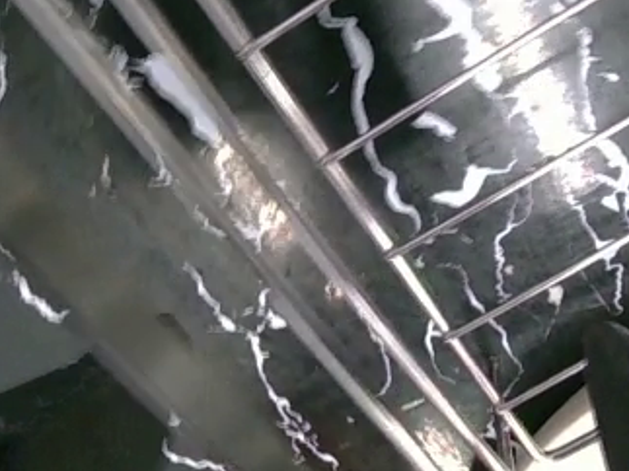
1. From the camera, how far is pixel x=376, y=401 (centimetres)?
Looks like 23.7 centimetres.
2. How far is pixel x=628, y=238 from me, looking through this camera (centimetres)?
Pixel x=628, y=238 sits about 21.5 centimetres away.
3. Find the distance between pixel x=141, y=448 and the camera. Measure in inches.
4.9 inches from the camera.
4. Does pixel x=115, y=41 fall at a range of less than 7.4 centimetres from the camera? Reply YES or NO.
NO
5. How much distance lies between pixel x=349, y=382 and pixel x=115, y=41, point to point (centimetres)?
About 11.8 centimetres, straight-line.
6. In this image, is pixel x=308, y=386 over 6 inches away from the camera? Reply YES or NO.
YES
